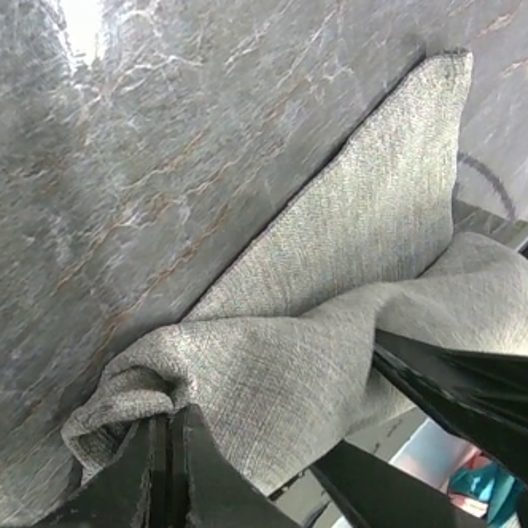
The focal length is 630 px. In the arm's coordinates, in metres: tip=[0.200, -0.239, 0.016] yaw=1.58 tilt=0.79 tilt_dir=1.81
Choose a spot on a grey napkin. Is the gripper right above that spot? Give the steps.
Grey napkin: pixel (361, 256)
Going straight down, the gripper lands at: (134, 388)
Error right in the image ≈ 0.098 m
Error up in the image ≈ -0.005 m (as if seen from straight overhead; perspective puts the point's pixel above the landing spot)
Image right, in the arm's axes = (cos(yaw), sin(yaw)) = (cos(1.58), sin(1.58)) = (-0.009, 1.000)
Image up, in the arm's axes = (-sin(yaw), cos(yaw)) = (-1.000, -0.009)
Move = error right × image right + error up × image up = 0.098 × (-0.009, 1.000) + (-0.005) × (-1.000, -0.009) = (0.004, 0.098) m
Target = tip + move = (0.200, -0.239) + (0.004, 0.098) = (0.204, -0.141) m
Distance to move = √(0.004² + 0.098²) = 0.098 m
Lined up (within 0.02 m)? 0.098 ≥ 0.02, so no
